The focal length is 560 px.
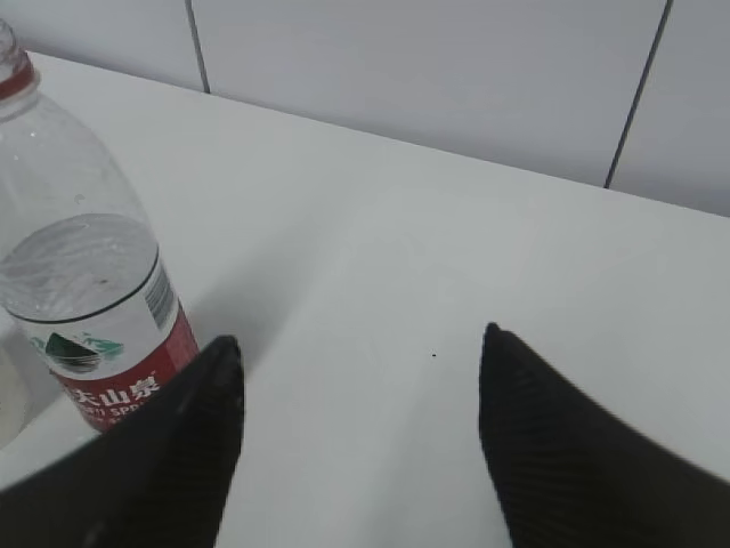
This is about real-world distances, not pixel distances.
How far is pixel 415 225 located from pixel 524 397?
1.117 feet

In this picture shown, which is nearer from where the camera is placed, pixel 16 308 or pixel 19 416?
pixel 16 308

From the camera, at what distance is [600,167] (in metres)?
0.47

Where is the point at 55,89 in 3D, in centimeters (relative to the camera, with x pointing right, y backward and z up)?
(-32.6, -59.0, 17.1)

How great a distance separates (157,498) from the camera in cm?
7.3

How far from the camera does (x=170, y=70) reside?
1.916 ft

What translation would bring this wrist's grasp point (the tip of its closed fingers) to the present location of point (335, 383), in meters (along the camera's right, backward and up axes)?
(-0.018, -0.213, -0.052)

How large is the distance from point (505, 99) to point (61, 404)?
383 millimetres

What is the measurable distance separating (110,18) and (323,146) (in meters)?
0.27

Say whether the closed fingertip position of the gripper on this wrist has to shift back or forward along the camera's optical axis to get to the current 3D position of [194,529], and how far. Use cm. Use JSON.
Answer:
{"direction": "back", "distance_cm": 3.2}

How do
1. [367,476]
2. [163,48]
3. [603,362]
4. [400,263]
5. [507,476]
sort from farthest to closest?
[163,48] > [400,263] > [603,362] > [367,476] > [507,476]

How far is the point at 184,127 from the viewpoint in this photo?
53.4 centimetres

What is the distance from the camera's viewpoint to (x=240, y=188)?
0.47 m

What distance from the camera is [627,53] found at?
0.40 m

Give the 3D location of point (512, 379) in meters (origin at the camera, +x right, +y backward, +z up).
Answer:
(0.025, -0.098, -0.022)

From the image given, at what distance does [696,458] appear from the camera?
0.971 feet

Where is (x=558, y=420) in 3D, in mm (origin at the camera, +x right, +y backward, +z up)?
(28, -84, -25)

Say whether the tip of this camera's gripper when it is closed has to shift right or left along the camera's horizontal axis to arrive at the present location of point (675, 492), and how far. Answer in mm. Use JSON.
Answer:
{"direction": "right", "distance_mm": 37}

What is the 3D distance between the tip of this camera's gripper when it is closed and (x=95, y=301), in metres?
0.14

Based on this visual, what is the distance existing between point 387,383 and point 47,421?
0.636ft

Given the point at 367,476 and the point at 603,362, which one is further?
the point at 603,362

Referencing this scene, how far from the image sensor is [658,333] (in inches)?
13.91

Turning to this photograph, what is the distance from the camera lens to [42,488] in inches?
2.66

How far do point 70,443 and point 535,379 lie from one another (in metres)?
0.30

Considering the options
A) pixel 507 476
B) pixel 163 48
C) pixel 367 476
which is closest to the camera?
pixel 507 476

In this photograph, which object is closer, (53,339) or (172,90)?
(53,339)

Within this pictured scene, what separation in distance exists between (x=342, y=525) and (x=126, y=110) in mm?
455
